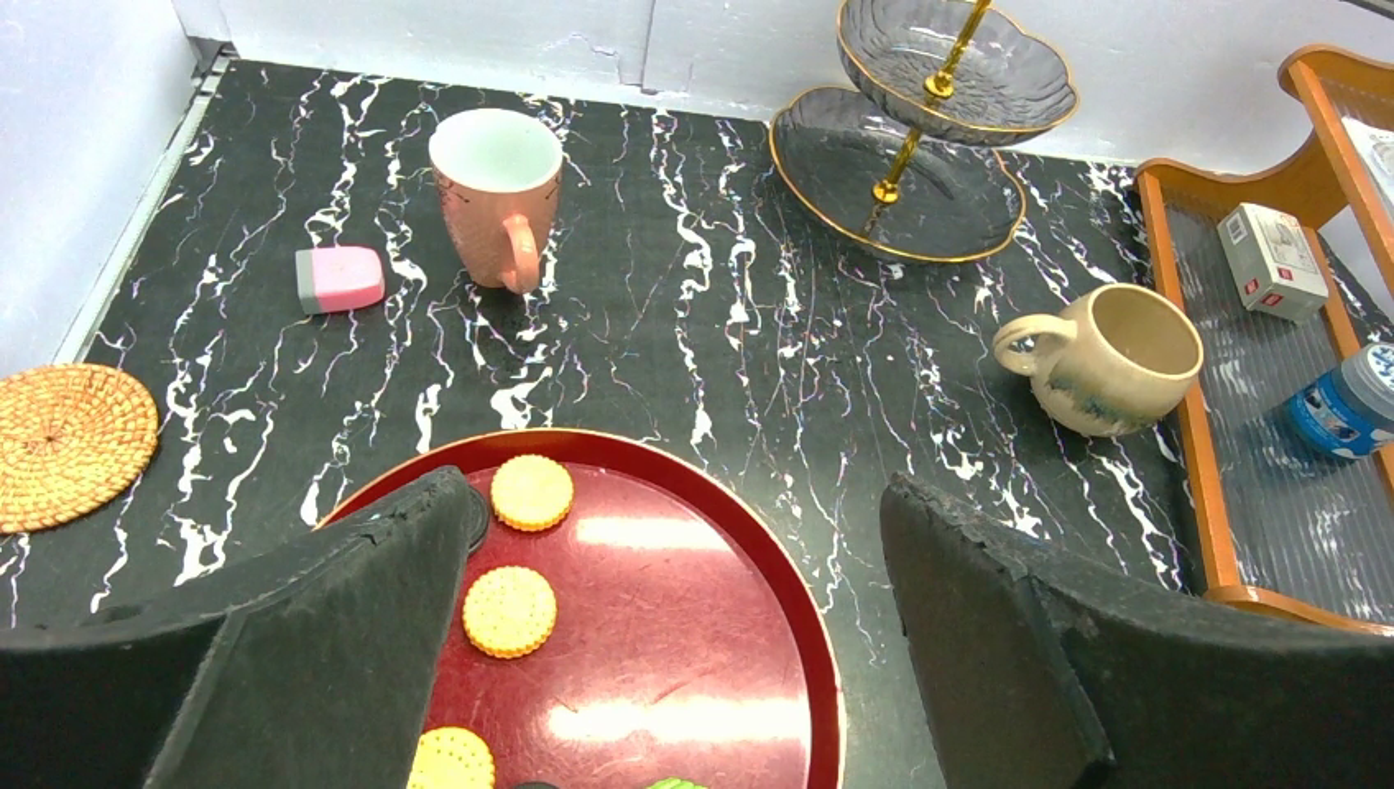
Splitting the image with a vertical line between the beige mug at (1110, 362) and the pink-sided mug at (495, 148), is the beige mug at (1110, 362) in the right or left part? right
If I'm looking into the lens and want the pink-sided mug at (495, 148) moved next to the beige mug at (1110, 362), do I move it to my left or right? left
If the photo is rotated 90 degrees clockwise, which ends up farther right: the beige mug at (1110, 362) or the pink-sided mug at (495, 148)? the pink-sided mug
